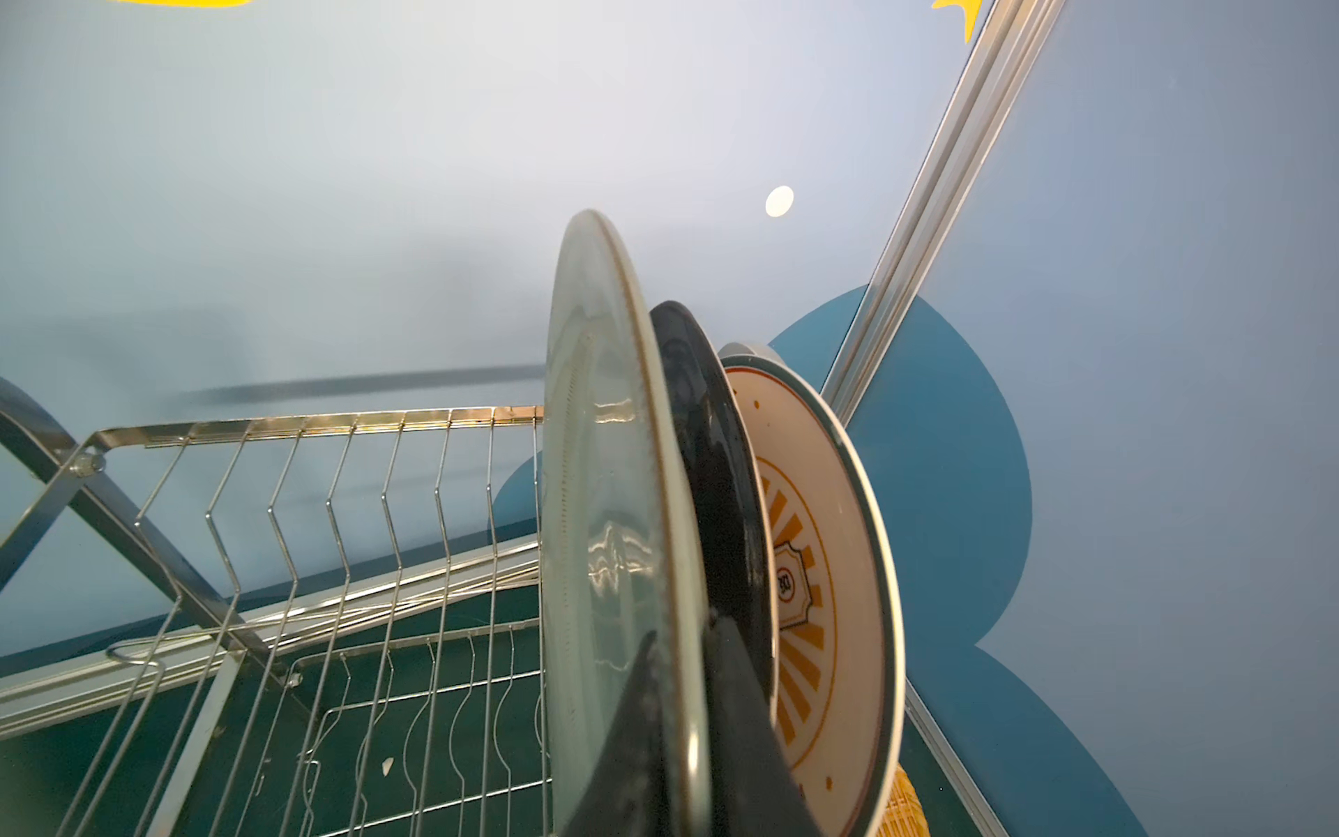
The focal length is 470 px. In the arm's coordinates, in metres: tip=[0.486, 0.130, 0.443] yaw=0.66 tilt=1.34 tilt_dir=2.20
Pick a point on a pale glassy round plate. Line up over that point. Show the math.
Pale glassy round plate: at (597, 550)
Where the gripper would land: (667, 651)
Error right in the picture ≈ -0.018 m
Error up in the picture ≈ 0.045 m
Picture right, in the arm's axes = (cos(yaw), sin(yaw)) = (cos(0.66), sin(0.66)) = (0.790, 0.613)
Picture up, in the arm's axes = (-sin(yaw), cos(yaw)) = (-0.613, 0.790)
Move = error right * picture right + error up * picture up = -0.018 * (0.790, 0.613) + 0.045 * (-0.613, 0.790) = (-0.042, 0.025) m
Goal = tip + move = (0.486, 0.130) + (-0.042, 0.025) = (0.444, 0.155) m
Length of the move = sqrt((-0.042)^2 + 0.025^2) = 0.049 m
Lined up before the move (within 0.02 m)? 0.049 >= 0.02, so no
